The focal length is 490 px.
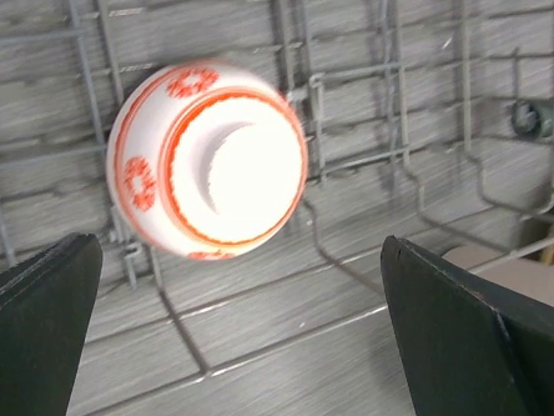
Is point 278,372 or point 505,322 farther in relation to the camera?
point 278,372

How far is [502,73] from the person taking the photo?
0.377 metres

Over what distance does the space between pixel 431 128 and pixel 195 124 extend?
0.200 meters

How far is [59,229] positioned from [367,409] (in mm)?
271

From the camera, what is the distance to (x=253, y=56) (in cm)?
28.7

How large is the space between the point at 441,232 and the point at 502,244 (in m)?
0.070

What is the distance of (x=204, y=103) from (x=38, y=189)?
10.1 centimetres

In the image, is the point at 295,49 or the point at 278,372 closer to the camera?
the point at 295,49

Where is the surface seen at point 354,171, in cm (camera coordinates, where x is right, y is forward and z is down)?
(5.3, 33.6, -2.5)

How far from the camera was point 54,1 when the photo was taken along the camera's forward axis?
23.3 cm

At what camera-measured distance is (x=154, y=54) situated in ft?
0.856

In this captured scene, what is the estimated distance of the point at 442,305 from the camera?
0.108 metres

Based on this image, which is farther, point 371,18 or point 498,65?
point 498,65

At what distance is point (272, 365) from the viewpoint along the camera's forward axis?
34.2 cm

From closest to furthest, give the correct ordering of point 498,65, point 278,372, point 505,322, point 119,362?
1. point 505,322
2. point 119,362
3. point 278,372
4. point 498,65

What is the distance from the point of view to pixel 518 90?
368 millimetres

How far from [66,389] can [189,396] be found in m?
0.212

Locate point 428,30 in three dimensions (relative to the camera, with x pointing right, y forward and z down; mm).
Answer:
(105, 338, -123)

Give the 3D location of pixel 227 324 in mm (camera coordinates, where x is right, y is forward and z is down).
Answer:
(-32, 320, 75)

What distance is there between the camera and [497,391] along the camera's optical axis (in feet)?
0.282

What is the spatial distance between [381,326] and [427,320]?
0.273 meters

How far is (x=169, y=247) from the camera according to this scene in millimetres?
253

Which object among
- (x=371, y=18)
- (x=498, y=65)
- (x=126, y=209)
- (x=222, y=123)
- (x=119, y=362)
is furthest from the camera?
(x=498, y=65)
